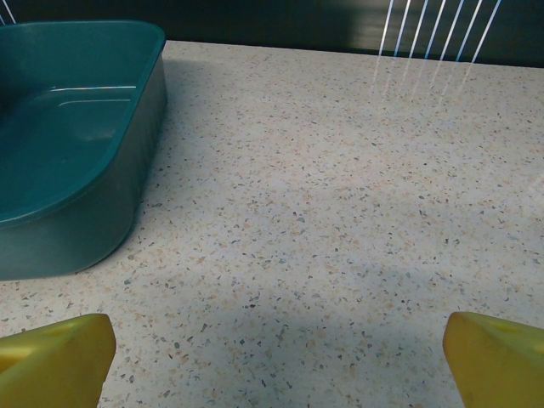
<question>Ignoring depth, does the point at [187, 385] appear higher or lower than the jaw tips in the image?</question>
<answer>lower</answer>
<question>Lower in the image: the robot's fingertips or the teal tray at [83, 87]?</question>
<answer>the robot's fingertips</answer>
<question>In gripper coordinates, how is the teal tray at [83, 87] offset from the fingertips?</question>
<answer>19.1 centimeters left, then 3.5 centimeters up, then 27.8 centimeters forward</answer>
